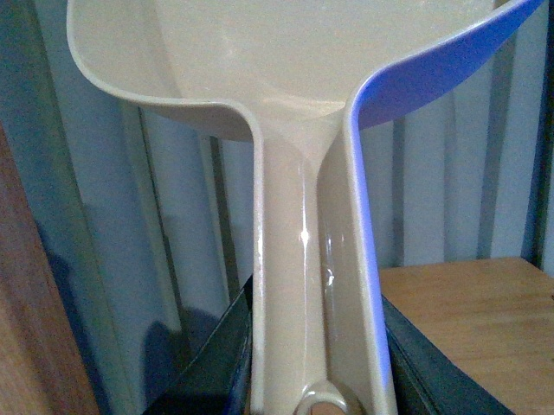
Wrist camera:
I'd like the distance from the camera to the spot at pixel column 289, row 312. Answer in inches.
3.3 inches

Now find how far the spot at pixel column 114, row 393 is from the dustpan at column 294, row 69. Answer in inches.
34.7 inches

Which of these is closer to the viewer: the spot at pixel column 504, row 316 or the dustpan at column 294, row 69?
the dustpan at column 294, row 69

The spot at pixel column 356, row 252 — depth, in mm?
76 millimetres

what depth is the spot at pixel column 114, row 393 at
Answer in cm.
79.7 centimetres

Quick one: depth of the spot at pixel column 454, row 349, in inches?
19.7 inches

